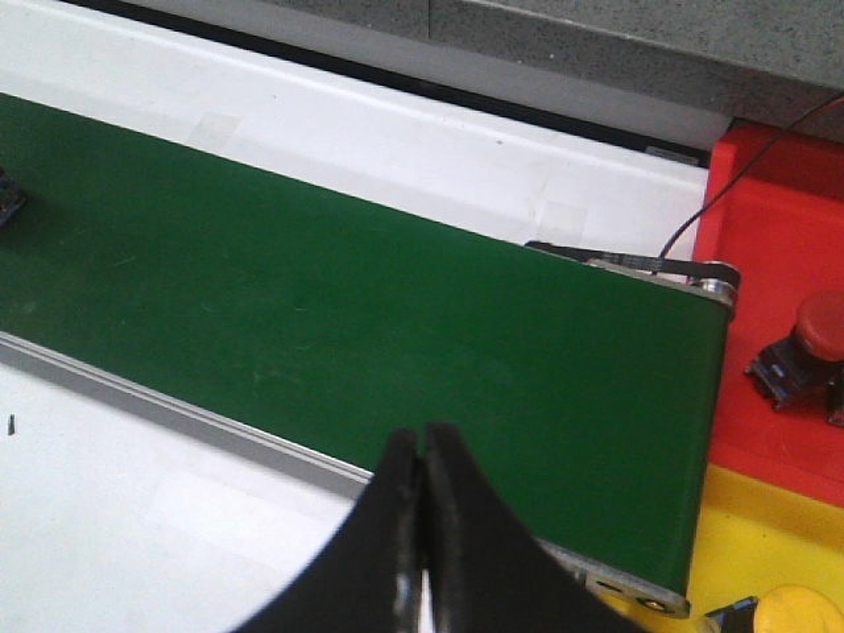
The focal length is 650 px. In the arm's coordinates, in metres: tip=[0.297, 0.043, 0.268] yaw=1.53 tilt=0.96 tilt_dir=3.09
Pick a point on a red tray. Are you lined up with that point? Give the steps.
Red tray: pixel (778, 227)
Going straight down, the gripper lands: below the picture
Gap right in the picture ≈ 0.242 m
Gap up in the picture ≈ 0.253 m
Picture right, in the arm's axes = (cos(yaw), sin(yaw)) = (cos(1.53), sin(1.53)) = (0.041, 0.999)
Picture up, in the arm's axes = (-sin(yaw), cos(yaw)) = (-0.999, 0.041)
Move = gap right · picture right + gap up · picture up = 0.242 · (0.041, 0.999) + 0.253 · (-0.999, 0.041) = (-0.243, 0.252) m
New position = tip + move = (0.297, 0.043) + (-0.243, 0.252) = (0.054, 0.295) m
Distance to move = √((-0.243)² + 0.252²) = 0.350 m
Lined up (within 0.02 m)? 0.350 ≥ 0.02, so no
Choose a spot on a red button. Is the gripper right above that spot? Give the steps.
Red button: pixel (819, 329)
Going straight down, the gripper lands: below the picture
Gap right in the picture ≈ 0.194 m
Gap up in the picture ≈ 0.131 m
Picture right, in the arm's axes = (cos(yaw), sin(yaw)) = (cos(1.53), sin(1.53)) = (0.041, 0.999)
Picture up, in the arm's axes = (-sin(yaw), cos(yaw)) = (-0.999, 0.041)
Move = gap right · picture right + gap up · picture up = 0.194 · (0.041, 0.999) + 0.131 · (-0.999, 0.041) = (-0.123, 0.199) m
New position = tip + move = (0.297, 0.043) + (-0.123, 0.199) = (0.174, 0.242) m
Distance to move = √((-0.123)² + 0.199²) = 0.234 m
Lined up (within 0.02 m)? 0.234 ≥ 0.02, so no
